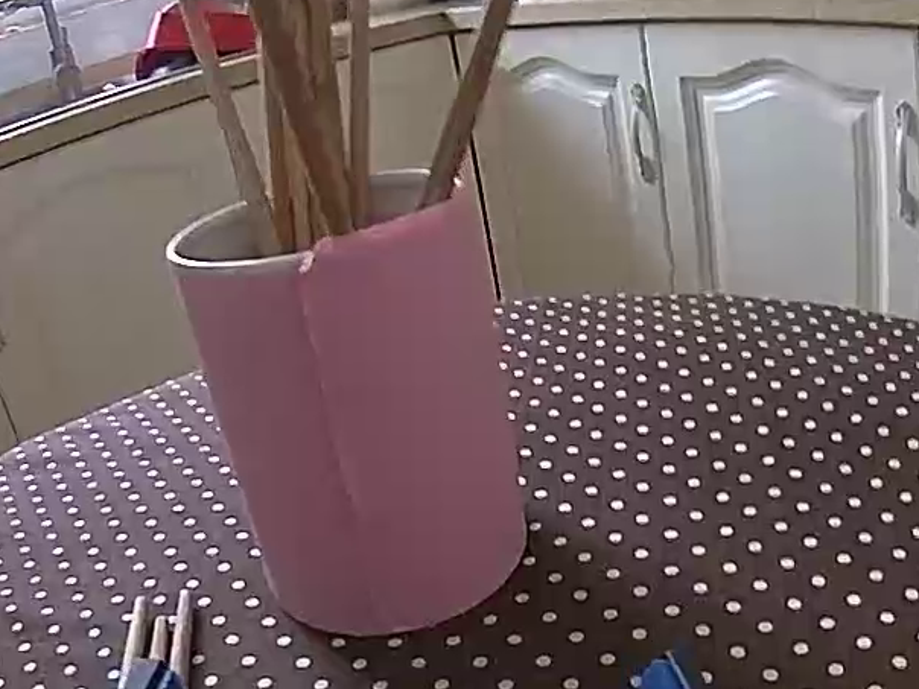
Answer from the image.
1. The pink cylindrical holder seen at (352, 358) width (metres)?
0.081 metres
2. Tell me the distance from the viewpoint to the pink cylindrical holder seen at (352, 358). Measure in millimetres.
237 millimetres
